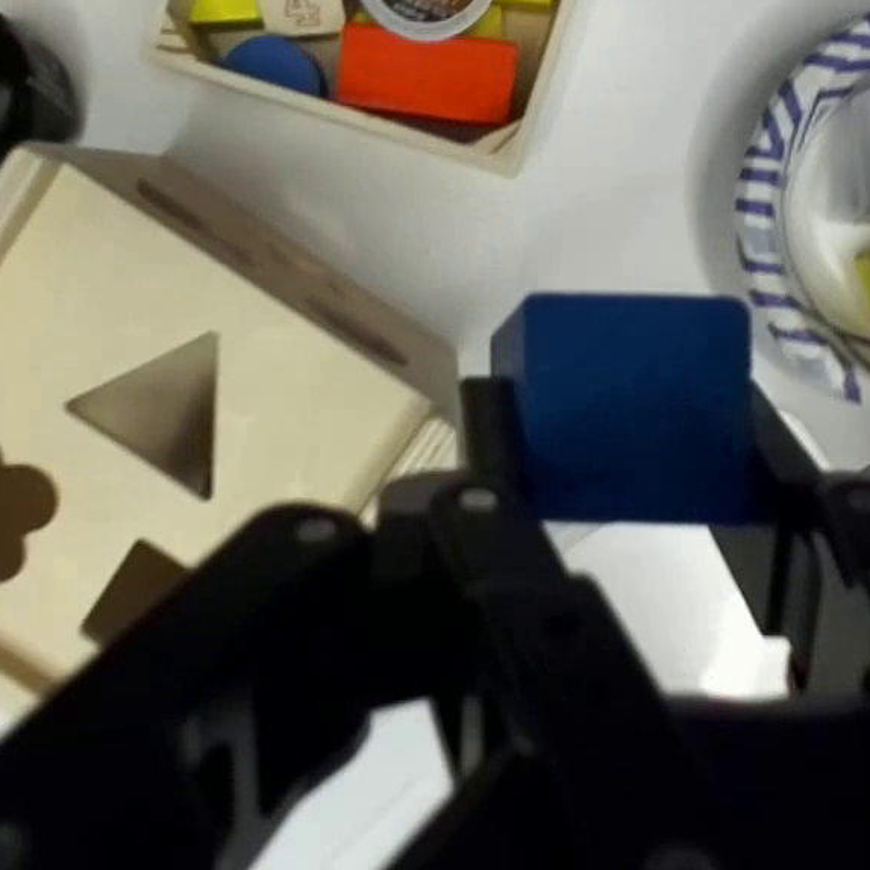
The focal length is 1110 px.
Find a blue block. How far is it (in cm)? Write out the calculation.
Position in the image: (625, 367)
Edges: (519, 407), (749, 411)
Size in the image = √((749 − 519)² + (411 − 407)²) = 230 px
Physical size ≈ 3.1 cm
Depth = focal length × physical size ÷ size in the image = 1110 × 3.1 ÷ 230 = 15.0 cm
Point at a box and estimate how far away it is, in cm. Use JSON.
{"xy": [484, 147], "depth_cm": 36.6}
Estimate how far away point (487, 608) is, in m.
0.100
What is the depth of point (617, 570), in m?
0.447
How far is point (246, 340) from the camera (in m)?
0.305
